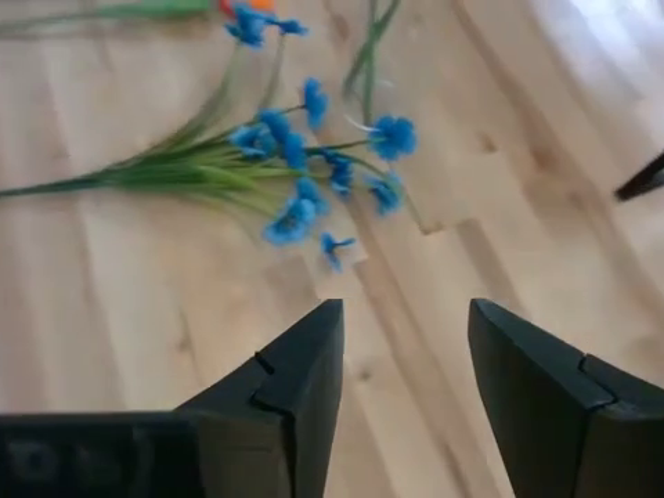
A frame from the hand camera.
Now find how far the point at [54, 275] is from the point at [646, 242]. In centimetres, please. Round it. Answer: about 43 centimeters
Check whether the distance from the camera to the point at [28, 49] exceeds 17 centimeters. Yes or no? Answer: yes
Find the distance between the point at [216, 143] and the point at [522, 209]. In centimetres, please. Round it. Answer: about 24 centimeters
Using depth, how far is the point at [47, 270] from the point at [249, 148], in centimetres? Round it. Answer: about 16 centimeters
How far from the camera would you say the point at [249, 148] is, in centimetres? Round it. Answer: about 33 centimeters
Compute the depth of the point at [646, 242] in camera coordinates. In centimetres, please. Round it. Answer: about 32 centimeters
distance from camera to the point at [47, 270], in centimetres? Round it. Answer: about 32 centimeters
Please tell me the depth of the point at [522, 209] as seen from the camera. In centimetres, please. Round it. Answer: about 33 centimeters
